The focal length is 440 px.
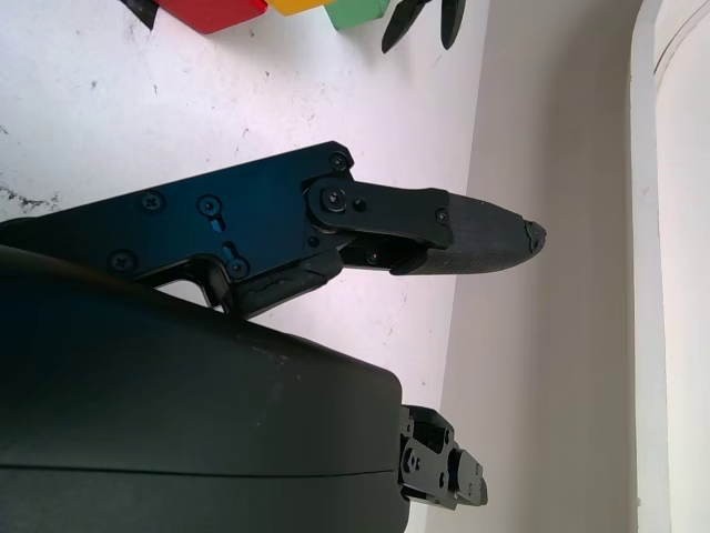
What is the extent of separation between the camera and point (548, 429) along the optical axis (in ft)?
2.717

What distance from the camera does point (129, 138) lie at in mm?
210

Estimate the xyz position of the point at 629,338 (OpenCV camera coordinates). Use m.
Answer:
(0.425, 0.113, 0.692)

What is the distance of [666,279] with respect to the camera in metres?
0.908

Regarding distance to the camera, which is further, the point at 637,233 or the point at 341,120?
the point at 637,233

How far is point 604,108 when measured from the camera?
1020mm

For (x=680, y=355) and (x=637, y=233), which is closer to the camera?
(x=637, y=233)

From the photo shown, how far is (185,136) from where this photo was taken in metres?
0.240

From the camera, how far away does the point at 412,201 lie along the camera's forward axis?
9.8cm

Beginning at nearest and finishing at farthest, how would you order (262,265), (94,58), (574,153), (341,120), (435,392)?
(262,265) < (94,58) < (341,120) < (435,392) < (574,153)

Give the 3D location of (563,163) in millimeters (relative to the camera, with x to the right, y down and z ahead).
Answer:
(463, -242, 1010)

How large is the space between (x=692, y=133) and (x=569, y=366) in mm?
643

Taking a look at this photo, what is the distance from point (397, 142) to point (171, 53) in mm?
311

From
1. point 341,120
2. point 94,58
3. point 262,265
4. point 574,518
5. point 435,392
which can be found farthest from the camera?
point 574,518

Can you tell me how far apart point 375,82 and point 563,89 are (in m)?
0.818

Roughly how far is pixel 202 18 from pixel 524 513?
90.4 cm

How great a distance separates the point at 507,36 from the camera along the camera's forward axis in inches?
44.27

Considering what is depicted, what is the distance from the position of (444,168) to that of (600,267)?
0.459 metres

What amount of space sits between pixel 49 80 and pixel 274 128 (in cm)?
14.7

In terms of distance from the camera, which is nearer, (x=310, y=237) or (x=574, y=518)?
(x=310, y=237)

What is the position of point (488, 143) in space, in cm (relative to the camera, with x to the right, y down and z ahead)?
(30.5, -30.3, 106.5)

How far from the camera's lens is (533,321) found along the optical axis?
906 millimetres

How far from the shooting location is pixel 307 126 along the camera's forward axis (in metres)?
0.343
